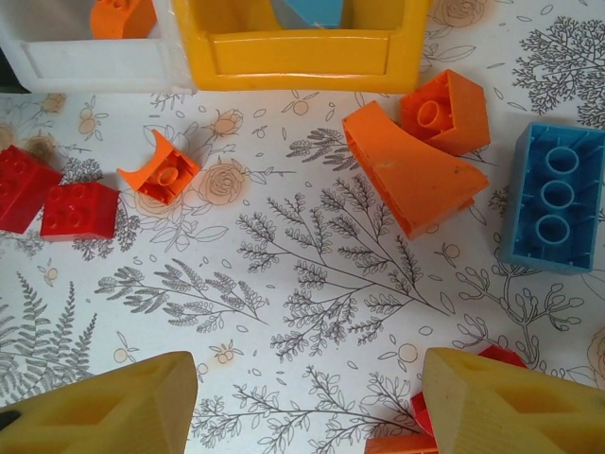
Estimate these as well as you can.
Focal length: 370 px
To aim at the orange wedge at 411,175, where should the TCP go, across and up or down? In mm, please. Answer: Right by 47 millimetres; up by 23 millimetres
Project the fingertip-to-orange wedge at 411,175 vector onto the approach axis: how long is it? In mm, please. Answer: Around 90 millimetres
